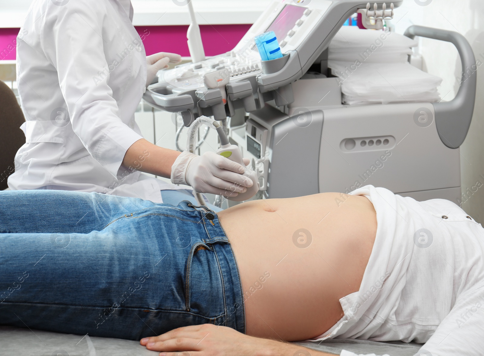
farther from camera: the white latex glove at (x=210, y=174) or the machine handle at (x=466, y=94)?
When the white latex glove at (x=210, y=174) and the machine handle at (x=466, y=94) are compared by camera distance, the farther is the machine handle.

So which is further, the surface at (x=145, y=280) or the machine monitor at (x=286, y=20)?
Looking at the surface at (x=145, y=280) and the machine monitor at (x=286, y=20), the one further back is the machine monitor at (x=286, y=20).

Can you tell how far the blue gel bottle at (x=268, y=46) is from the camera?
Relative to the camera, the blue gel bottle at (x=268, y=46) sits at a depth of 5.2 ft.

For this photo, is the surface at (x=88, y=287) or the surface at (x=78, y=84) closer to the camera?
Of the surface at (x=88, y=287) and the surface at (x=78, y=84), the lower depth value goes to the surface at (x=88, y=287).

what depth is the surface at (x=282, y=233) at
The surface at (x=282, y=233) is at a depth of 4.3 ft.

